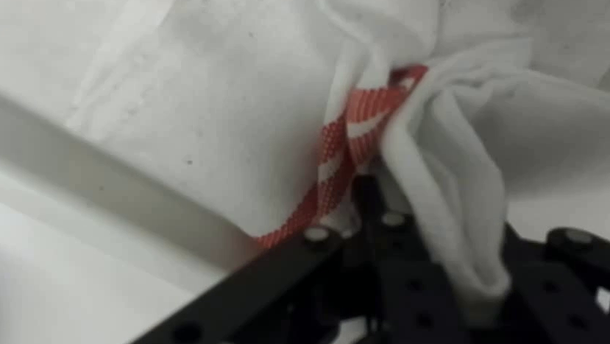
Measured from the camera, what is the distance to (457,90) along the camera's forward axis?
6.04 inches

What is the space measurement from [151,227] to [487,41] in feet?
0.404

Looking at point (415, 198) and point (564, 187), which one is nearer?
point (415, 198)

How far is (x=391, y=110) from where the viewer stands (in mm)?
152

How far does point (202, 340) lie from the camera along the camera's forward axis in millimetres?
90

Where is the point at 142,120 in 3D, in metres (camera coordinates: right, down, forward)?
(-0.052, -0.016, 0.171)

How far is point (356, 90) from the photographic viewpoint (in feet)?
0.517

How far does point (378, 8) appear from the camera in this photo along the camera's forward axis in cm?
15.2

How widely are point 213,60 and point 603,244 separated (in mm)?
115

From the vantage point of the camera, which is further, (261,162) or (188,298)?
(188,298)

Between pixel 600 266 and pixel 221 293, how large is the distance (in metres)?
0.079

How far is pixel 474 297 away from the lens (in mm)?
113

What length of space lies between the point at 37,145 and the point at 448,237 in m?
0.129

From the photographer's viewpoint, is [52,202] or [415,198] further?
[52,202]

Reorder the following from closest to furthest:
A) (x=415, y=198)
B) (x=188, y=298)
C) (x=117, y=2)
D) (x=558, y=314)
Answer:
(x=558, y=314) < (x=415, y=198) < (x=117, y=2) < (x=188, y=298)

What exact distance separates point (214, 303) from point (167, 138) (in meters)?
0.087

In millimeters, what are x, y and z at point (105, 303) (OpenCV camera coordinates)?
(-79, 52, 217)

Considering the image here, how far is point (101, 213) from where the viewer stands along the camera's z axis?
174mm

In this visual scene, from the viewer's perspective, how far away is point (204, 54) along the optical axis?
0.162 meters

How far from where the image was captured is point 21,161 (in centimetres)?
16.8

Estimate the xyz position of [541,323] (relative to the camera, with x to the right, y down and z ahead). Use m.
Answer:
(0.040, 0.025, 0.092)

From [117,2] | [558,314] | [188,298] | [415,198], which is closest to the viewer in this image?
[558,314]

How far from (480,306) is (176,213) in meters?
0.110
